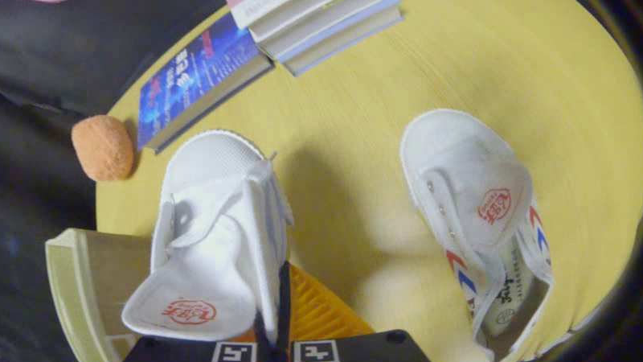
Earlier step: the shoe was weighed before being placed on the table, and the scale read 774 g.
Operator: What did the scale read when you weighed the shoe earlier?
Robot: 774 g
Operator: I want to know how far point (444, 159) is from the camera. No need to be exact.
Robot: Close to 19 centimetres.
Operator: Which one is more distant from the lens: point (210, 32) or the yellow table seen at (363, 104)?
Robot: Point (210, 32) is the farther one.
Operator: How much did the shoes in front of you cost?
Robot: I can't tell the price of the shoes from this photo.
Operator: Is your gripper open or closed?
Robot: Closed on a shoe, it seems
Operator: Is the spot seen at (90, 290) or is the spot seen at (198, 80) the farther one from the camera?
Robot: The spot seen at (198, 80) lies farther out.
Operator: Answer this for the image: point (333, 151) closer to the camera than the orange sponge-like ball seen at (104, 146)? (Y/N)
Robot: Y.
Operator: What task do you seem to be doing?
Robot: Handling a pair of shoes
